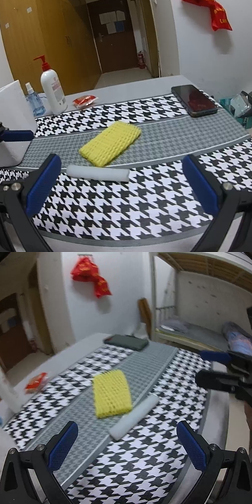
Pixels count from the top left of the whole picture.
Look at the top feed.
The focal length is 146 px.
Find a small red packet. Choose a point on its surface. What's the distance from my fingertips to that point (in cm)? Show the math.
Where the fingertips would meet: at (122, 153), depth ≈ 12.9 cm
Small red packet: at (84, 101), depth ≈ 44.0 cm
Ahead = object depth - fingertip depth = 44.0 - 12.9 = 31.1 cm
Right of the fingertips ≈ -11.5 cm
Down from the fingertips ≈ -7.2 cm
Straight-line distance = sqrt(ahead^2 + right^2 + down^2) = sqrt(31.1^2 + (-11.5)^2 + (-7.2)^2) = 33.9 cm
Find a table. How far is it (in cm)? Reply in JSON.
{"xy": [145, 84], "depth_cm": 51.8}
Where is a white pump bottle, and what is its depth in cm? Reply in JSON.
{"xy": [52, 92], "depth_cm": 41.1}
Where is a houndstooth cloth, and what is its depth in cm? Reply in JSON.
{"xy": [111, 201], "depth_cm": 17.5}
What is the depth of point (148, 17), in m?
2.220
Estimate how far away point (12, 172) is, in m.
0.244
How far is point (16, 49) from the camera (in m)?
1.222
